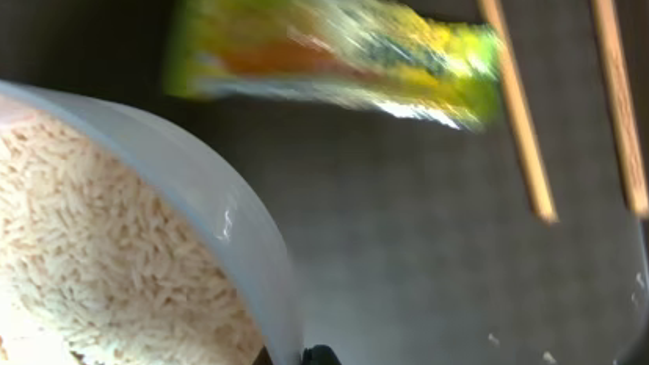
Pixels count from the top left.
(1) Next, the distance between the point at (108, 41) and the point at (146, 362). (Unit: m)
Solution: 0.142m
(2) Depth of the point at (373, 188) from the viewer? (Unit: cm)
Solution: 22.6cm
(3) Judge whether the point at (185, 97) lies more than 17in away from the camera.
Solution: nope
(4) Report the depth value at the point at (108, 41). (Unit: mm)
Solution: 211mm
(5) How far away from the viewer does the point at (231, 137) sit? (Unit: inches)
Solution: 8.6in
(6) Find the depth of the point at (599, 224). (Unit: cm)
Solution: 24.0cm
